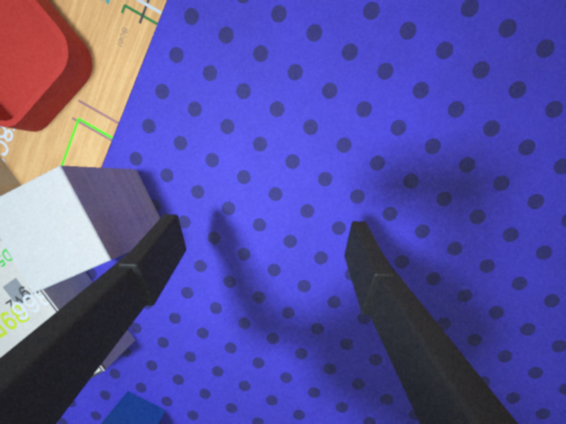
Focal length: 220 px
What is the depth value of the block seen at x=73, y=221?
[1] 4.2 inches
[2] 2.1 inches
[3] 3.0 inches

[1] 4.2 inches

Estimate the distance that separates the surface at x=441, y=183 and the block seen at x=73, y=221.
[1] 8.0 inches
[2] 4.8 inches

[1] 8.0 inches

What's the camera's distance to the surface at x=244, y=189?
[1] 2.7 inches
[2] 12.8 inches
[3] 5.9 inches

[3] 5.9 inches

Please report the distance between the lens and the surface at x=386, y=215.
[1] 5.7 inches
[2] 12.0 inches

[1] 5.7 inches

